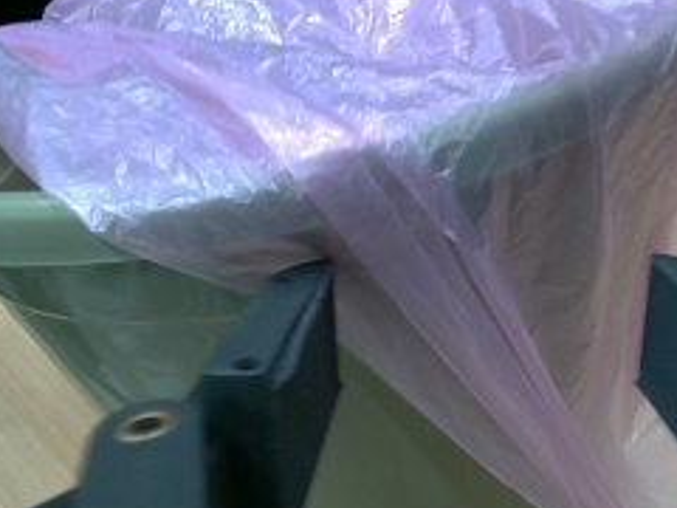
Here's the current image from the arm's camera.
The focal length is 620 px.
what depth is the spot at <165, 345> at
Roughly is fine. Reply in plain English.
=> The spot at <165, 345> lies at roughly 5 inches from the camera.
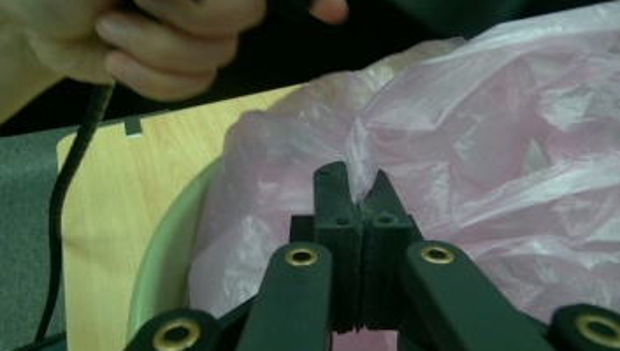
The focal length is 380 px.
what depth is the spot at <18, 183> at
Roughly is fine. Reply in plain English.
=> The spot at <18, 183> lies at roughly 58 inches from the camera.
